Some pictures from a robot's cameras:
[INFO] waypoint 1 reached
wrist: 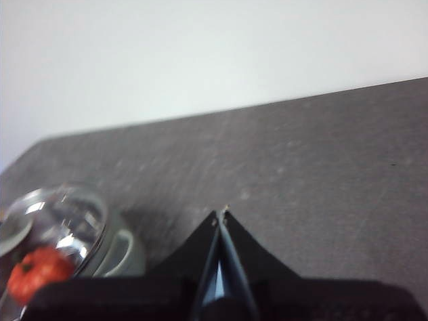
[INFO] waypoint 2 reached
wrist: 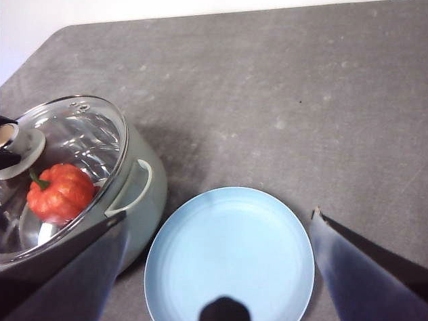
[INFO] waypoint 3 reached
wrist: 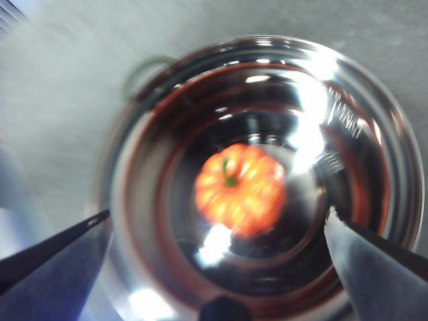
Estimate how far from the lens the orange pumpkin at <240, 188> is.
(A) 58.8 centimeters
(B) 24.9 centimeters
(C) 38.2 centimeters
B

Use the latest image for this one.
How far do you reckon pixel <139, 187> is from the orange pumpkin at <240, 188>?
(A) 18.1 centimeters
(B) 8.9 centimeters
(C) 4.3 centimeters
B

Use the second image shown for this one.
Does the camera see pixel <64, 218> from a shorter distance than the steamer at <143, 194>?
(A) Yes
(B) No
B

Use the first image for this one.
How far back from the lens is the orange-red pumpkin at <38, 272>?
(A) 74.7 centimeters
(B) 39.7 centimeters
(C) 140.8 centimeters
B

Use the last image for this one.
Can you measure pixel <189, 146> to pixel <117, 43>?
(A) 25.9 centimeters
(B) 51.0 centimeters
A

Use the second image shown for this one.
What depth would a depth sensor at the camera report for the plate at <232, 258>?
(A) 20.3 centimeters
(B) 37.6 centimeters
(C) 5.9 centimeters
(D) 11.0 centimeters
B

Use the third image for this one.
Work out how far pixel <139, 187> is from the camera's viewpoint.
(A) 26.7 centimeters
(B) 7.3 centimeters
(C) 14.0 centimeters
A

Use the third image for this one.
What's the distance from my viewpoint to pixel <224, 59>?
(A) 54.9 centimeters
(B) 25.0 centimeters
B

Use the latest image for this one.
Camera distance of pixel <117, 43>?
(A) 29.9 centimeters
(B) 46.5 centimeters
B

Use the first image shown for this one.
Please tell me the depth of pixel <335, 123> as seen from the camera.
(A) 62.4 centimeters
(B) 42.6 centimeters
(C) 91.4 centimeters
A

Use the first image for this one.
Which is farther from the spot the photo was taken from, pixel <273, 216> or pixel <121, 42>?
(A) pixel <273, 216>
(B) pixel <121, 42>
B

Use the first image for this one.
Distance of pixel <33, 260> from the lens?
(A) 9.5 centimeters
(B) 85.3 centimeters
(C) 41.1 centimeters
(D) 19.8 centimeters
C

